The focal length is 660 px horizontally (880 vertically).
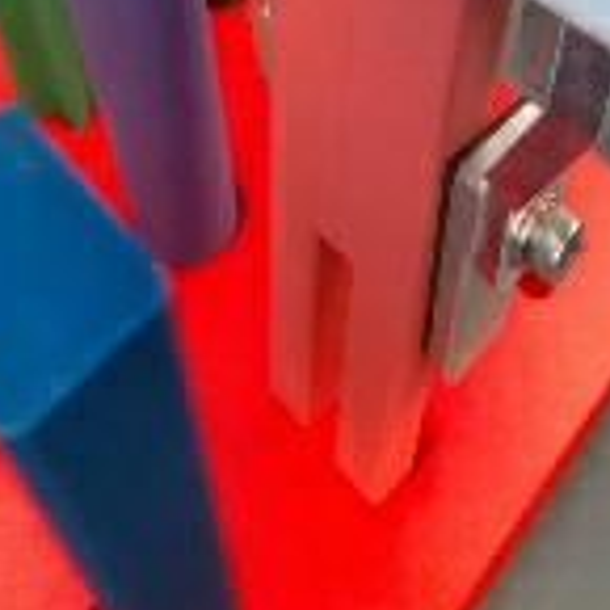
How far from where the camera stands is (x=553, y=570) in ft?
0.695

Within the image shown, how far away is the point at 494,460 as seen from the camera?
174 millimetres

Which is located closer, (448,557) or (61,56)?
(448,557)

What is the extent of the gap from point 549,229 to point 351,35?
37 millimetres

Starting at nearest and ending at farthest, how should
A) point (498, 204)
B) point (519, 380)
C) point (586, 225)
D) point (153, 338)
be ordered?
point (153, 338) < point (498, 204) < point (519, 380) < point (586, 225)

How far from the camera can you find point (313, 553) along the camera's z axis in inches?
6.52

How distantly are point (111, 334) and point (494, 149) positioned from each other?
0.061 meters

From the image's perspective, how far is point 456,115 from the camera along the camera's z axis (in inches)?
3.85

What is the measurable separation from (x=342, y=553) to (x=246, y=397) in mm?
44

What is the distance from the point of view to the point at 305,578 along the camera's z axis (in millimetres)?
163

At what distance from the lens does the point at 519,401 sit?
0.182 m

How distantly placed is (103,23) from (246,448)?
8.7 centimetres

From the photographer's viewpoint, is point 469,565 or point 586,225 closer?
point 469,565

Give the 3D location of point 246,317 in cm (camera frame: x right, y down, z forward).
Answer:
(-1.8, 0.3, 20.2)

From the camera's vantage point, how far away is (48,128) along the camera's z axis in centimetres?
24.6

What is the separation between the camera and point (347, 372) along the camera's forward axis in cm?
14.5

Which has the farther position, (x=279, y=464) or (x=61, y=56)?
(x=61, y=56)

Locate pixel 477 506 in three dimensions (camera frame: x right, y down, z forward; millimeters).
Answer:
(45, 40, 168)

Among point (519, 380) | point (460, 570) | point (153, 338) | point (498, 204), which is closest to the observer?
point (153, 338)

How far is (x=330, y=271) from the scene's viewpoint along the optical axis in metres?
0.142

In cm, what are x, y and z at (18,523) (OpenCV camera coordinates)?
(-7.4, 4.3, 17.1)

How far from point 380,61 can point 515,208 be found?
26 millimetres
